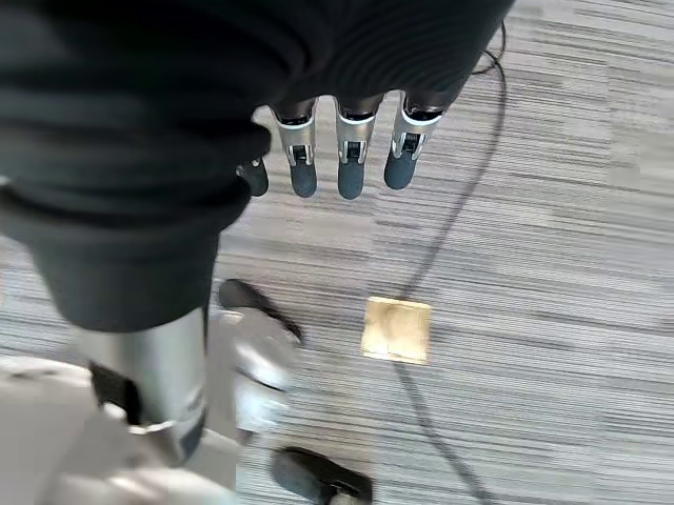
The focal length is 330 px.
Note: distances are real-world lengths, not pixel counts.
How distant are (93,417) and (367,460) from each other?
49.1 centimetres

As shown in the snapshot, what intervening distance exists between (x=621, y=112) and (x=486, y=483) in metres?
0.796

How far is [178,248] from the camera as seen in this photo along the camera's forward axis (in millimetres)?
65

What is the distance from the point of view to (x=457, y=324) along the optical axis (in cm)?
62.3

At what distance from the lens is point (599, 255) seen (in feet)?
2.174

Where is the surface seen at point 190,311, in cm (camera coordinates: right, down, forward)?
(-3.2, 1.0, 8.1)

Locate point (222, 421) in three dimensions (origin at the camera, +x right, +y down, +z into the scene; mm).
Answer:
(-82, 127, 277)

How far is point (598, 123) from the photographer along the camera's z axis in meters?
0.682

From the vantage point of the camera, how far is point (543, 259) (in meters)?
0.652

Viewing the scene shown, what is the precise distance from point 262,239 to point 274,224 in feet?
0.109

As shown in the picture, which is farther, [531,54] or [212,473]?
[531,54]

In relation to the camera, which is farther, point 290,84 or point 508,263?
point 508,263

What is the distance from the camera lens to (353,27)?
70 millimetres

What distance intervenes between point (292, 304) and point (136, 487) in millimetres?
390

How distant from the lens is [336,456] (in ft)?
1.910

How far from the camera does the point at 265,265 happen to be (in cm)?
58.0

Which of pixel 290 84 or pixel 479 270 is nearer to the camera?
pixel 290 84

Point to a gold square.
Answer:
[398, 330]
